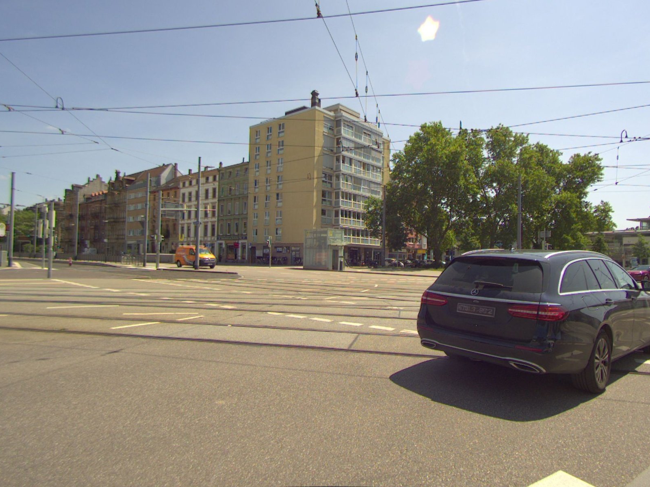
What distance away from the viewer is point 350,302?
1114cm

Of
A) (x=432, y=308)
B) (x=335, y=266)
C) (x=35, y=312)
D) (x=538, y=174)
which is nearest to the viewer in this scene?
(x=432, y=308)

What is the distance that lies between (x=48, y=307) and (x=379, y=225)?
49.8 m

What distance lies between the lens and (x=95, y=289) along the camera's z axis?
13031mm

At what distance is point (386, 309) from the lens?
9946 mm

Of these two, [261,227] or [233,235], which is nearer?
[261,227]

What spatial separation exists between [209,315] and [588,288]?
6839 mm

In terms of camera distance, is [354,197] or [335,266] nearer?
[335,266]

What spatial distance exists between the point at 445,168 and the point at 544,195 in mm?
14152

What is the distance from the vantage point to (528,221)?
54.8m

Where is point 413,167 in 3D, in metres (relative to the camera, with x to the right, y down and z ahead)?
(12.78, -10.45, 57.38)

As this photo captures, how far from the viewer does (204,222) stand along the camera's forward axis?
78971 mm

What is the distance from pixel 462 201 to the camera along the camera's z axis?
52368 mm

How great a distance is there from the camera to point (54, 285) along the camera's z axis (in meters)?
14.3

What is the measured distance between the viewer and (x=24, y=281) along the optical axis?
609 inches

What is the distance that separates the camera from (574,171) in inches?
2188

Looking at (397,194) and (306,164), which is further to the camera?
(306,164)

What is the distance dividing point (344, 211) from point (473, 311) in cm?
6100

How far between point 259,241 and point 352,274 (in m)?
41.9

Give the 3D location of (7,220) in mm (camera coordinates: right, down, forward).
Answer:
(-25271, -1774, 32313)

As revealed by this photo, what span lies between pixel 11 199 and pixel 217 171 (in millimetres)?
44275

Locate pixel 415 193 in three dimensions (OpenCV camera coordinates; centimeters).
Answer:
(1216, -643, 5349)

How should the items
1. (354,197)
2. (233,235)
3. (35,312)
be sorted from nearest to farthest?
(35,312) < (354,197) < (233,235)
